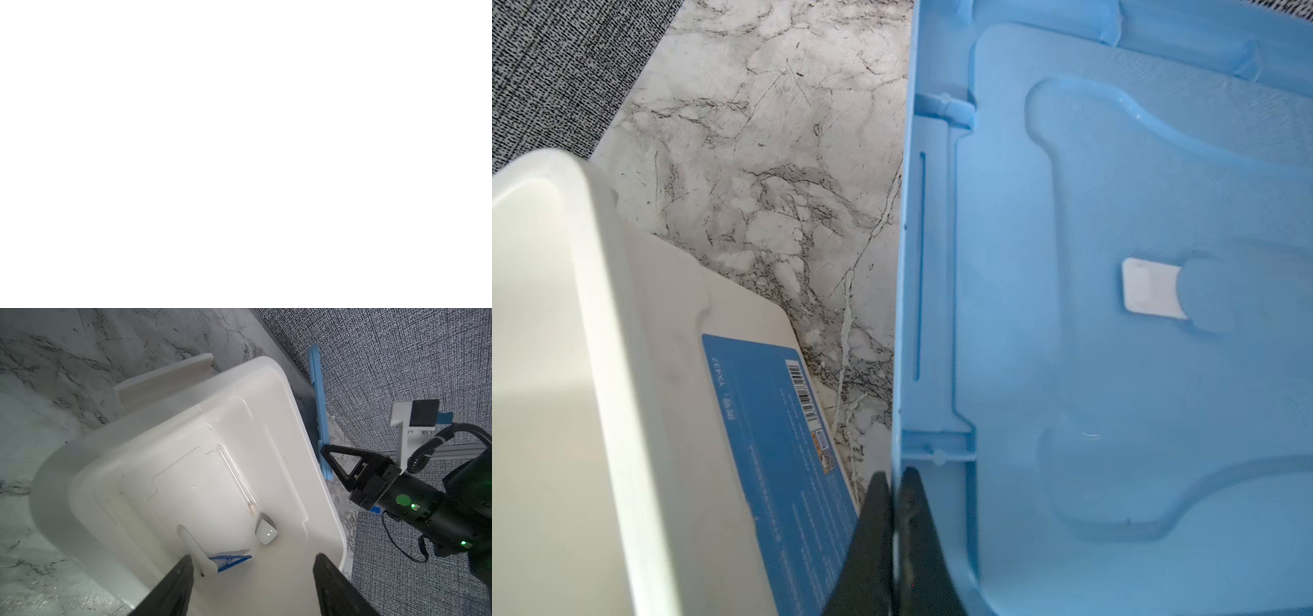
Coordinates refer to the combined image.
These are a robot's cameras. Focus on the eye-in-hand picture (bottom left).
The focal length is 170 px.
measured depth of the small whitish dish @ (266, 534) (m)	0.376
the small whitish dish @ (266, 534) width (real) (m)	0.041
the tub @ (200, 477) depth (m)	0.314
